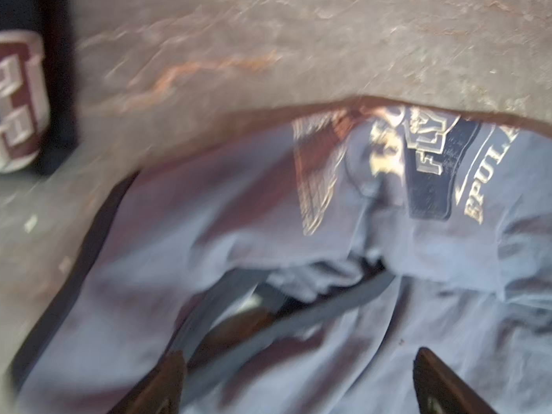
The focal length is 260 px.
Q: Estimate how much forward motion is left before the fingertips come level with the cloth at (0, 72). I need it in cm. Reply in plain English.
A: To be level with the cloth at (0, 72), the gripper must still advance 8.5 cm.
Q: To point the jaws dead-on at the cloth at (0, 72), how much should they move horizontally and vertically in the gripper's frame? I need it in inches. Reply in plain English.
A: The alignment correction needed for the cloth at (0, 72) in gripper coordinates is 5.7 in to the left and 3.5 in up.
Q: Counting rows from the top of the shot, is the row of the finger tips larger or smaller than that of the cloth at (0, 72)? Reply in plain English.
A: The row number is larger for the finger tips.
